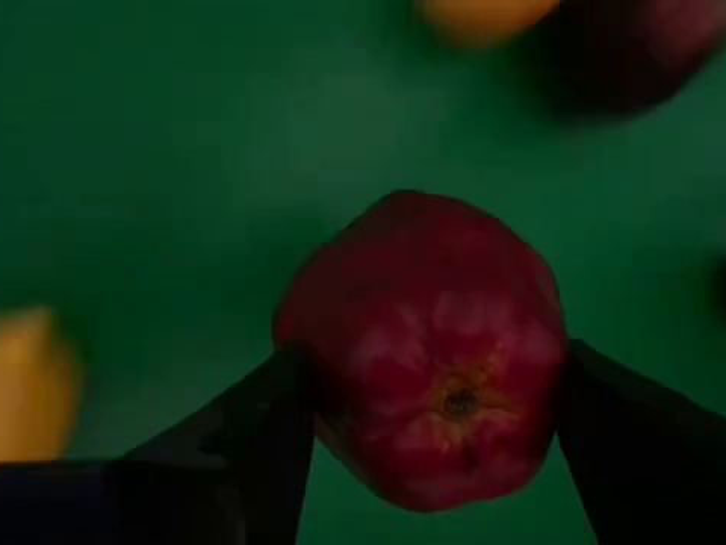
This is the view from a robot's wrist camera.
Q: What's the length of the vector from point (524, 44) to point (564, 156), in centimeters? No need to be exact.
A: Close to 6 cm.
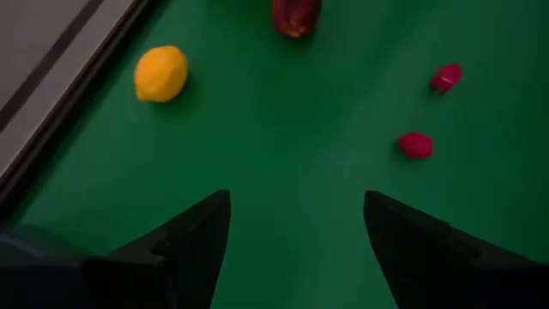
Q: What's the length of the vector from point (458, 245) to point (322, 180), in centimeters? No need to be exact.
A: Close to 25 cm.
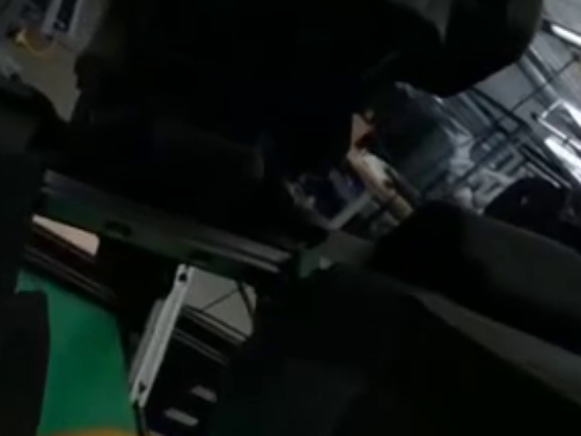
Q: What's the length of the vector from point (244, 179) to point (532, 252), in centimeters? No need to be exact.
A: Close to 6 cm.
